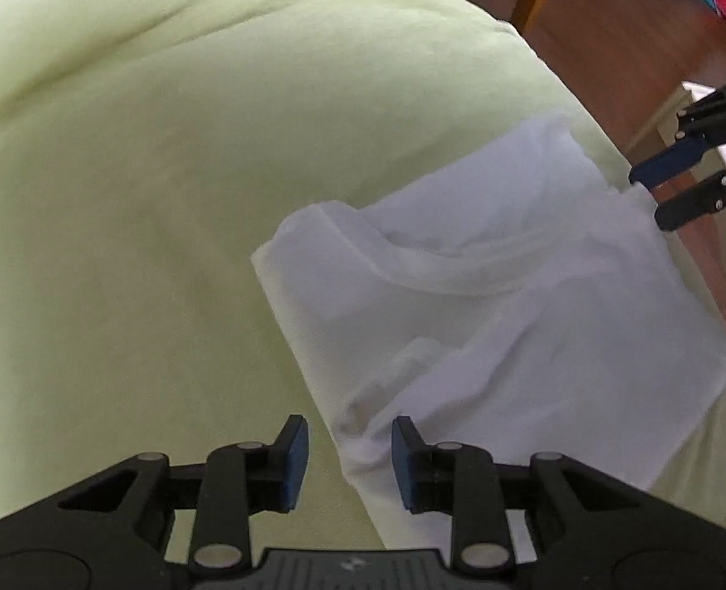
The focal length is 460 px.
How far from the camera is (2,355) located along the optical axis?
0.599 ft

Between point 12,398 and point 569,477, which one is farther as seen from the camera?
point 12,398

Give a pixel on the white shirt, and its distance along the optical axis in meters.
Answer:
(515, 316), 0.202 meters

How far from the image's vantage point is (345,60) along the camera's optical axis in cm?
26.7

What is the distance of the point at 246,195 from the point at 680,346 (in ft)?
0.805

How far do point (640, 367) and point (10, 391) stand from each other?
321 millimetres

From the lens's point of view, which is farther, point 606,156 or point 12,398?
point 606,156

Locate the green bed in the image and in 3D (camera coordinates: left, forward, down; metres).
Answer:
(87, 200), at (0.151, 0.215, -0.054)

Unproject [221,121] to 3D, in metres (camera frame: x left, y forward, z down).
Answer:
(0.080, 0.239, -0.100)

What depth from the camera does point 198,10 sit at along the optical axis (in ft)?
0.938

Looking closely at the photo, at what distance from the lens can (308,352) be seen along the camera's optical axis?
0.187m

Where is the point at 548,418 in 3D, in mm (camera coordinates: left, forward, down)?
(-82, 183, 53)

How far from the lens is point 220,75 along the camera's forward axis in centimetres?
25.3

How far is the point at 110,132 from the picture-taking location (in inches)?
9.15

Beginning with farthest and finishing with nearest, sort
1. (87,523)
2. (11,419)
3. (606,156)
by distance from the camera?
(606,156) > (11,419) > (87,523)

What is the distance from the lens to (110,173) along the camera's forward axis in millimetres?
222

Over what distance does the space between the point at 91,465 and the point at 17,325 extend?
87 mm

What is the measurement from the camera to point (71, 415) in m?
0.178

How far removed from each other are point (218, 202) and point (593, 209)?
20.7 centimetres
